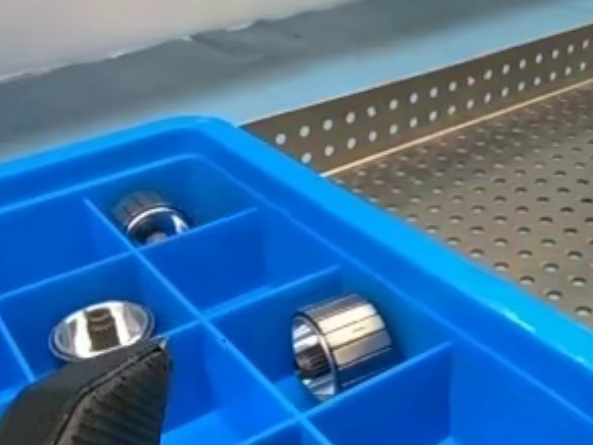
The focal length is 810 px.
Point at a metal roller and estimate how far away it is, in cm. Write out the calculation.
Position in the image: (340, 334)
Edge pixels: (294, 364), (383, 320)
Span in the image = √((383 − 294)² + (364 − 320)²) = 99 px
True span ≈ 3.1 cm
Distance = focal length × true span ÷ span in the image = 810 × 3.1 ÷ 99 = 25.4 cm
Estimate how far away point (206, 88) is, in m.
0.562
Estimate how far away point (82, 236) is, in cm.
31.7
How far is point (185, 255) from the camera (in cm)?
29.1
